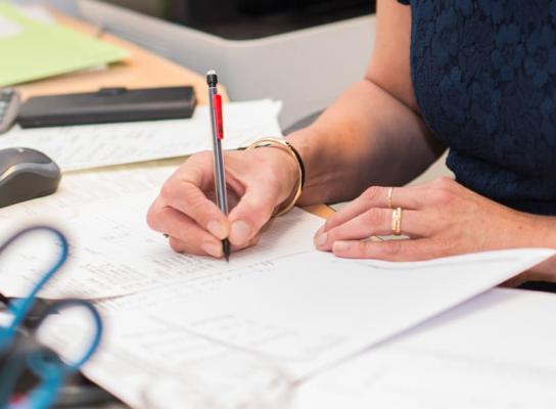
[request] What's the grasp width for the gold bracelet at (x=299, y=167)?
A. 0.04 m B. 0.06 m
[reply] B.
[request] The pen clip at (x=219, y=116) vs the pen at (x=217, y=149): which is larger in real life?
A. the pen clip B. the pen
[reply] B.
